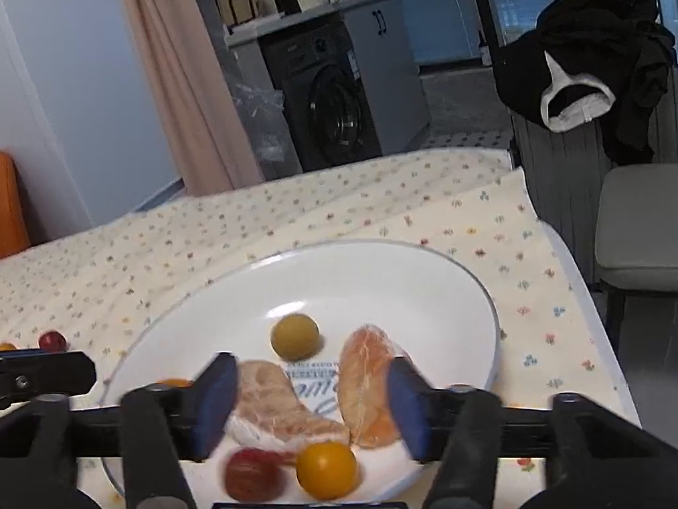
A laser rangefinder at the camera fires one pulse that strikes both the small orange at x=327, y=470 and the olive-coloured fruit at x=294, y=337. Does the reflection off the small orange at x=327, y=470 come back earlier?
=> yes
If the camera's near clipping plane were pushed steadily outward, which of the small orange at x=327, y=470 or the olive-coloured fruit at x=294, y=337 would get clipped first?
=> the small orange
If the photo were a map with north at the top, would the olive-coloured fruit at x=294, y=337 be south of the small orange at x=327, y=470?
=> no
